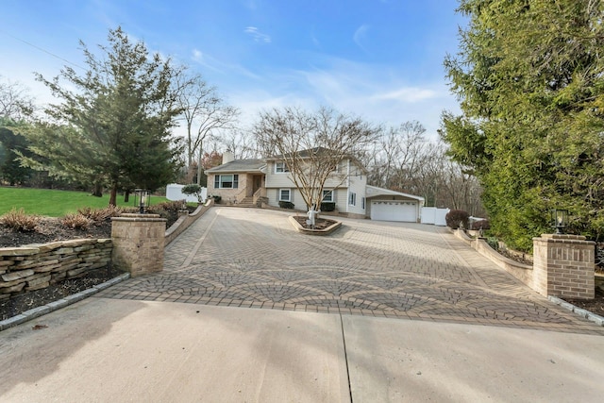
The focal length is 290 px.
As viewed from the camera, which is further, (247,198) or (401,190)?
(401,190)

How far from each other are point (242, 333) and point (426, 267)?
18.8ft

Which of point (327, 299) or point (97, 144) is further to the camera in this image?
point (97, 144)

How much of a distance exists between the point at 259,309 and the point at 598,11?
23.5 feet

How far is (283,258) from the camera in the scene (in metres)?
7.75

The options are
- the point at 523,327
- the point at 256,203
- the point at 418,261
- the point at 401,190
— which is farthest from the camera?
the point at 401,190

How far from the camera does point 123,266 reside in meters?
5.31

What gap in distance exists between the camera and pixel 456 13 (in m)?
9.52

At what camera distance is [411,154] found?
122 ft

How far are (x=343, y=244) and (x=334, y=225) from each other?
3666 millimetres

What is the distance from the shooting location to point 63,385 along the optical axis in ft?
7.15

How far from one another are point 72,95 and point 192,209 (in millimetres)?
7391

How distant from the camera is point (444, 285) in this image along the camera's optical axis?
5758 millimetres

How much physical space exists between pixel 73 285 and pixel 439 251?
998cm

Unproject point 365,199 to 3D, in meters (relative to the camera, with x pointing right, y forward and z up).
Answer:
(6.19, 27.77, 0.18)

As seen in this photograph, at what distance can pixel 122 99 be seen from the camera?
988 centimetres

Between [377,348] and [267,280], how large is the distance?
2.94 meters

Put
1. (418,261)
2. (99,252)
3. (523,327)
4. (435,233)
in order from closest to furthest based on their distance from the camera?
(523,327) → (99,252) → (418,261) → (435,233)

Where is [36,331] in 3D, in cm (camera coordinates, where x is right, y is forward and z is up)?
(-281, 302, -138)

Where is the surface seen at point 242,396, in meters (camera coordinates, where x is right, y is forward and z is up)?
(-0.45, 2.13, -1.46)

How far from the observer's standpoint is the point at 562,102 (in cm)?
605

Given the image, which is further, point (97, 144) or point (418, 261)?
point (97, 144)

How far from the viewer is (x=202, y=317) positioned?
11.8ft
